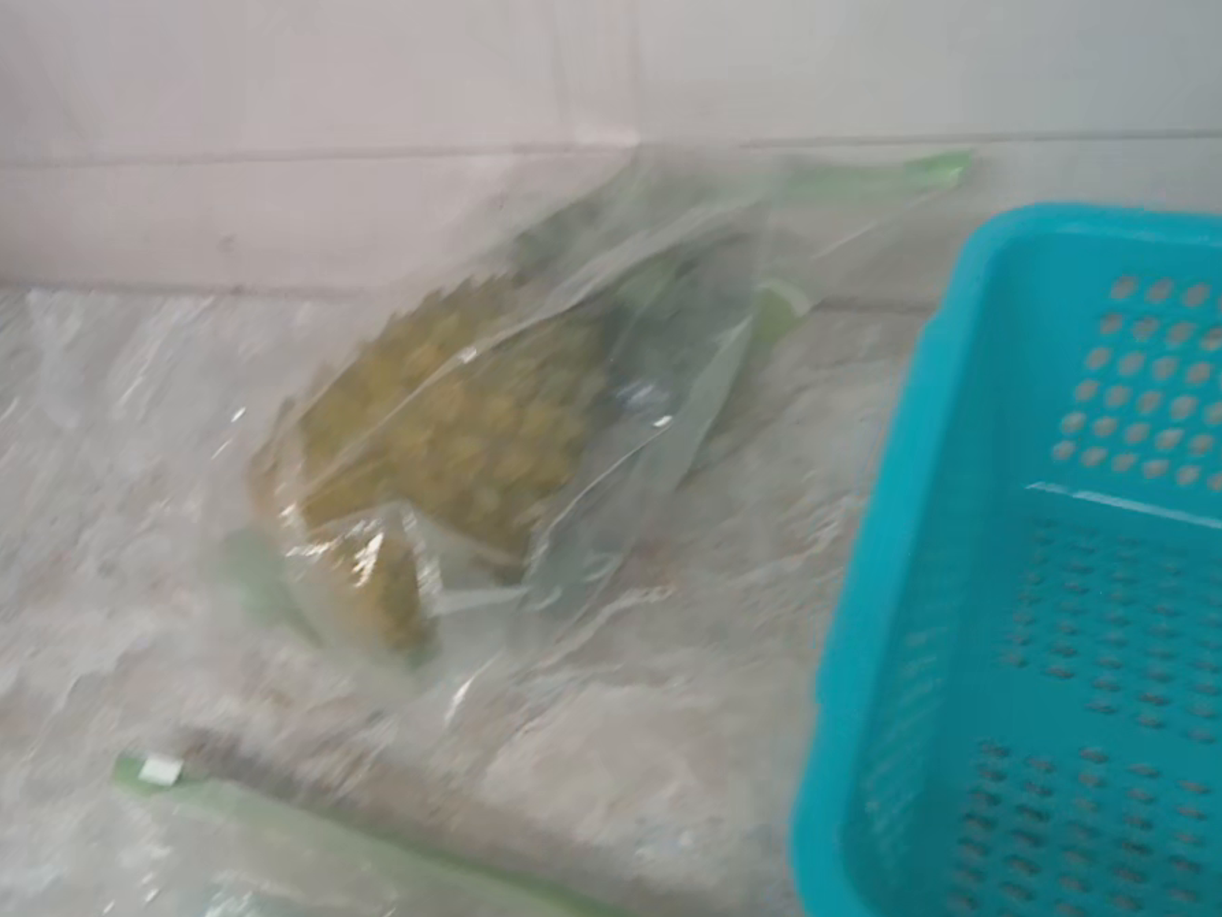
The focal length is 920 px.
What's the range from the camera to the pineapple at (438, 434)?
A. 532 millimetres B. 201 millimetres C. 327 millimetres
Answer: C. 327 millimetres
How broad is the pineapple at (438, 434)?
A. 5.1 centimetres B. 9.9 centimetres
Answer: B. 9.9 centimetres
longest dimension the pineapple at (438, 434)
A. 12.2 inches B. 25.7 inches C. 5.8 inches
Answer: C. 5.8 inches
